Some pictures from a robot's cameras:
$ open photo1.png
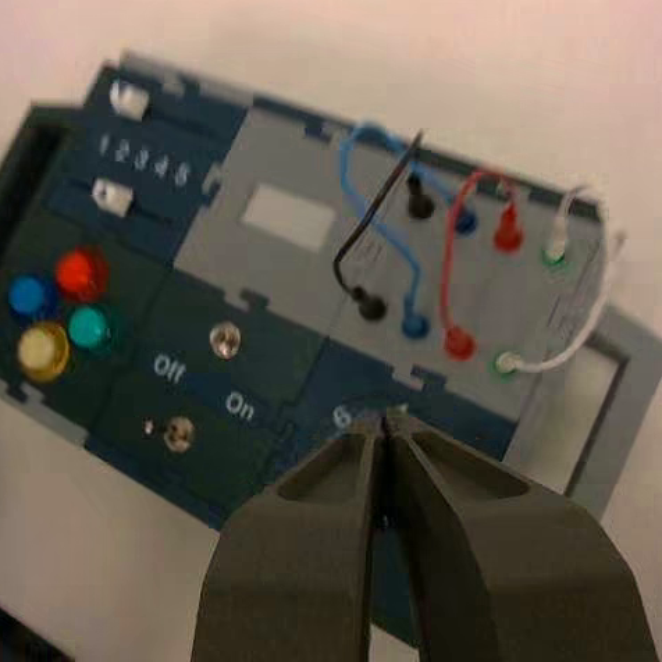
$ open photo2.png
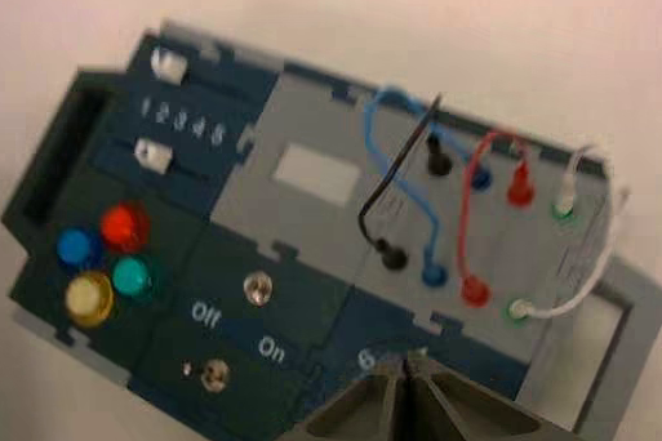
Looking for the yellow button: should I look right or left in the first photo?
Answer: Left
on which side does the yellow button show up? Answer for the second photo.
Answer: Left
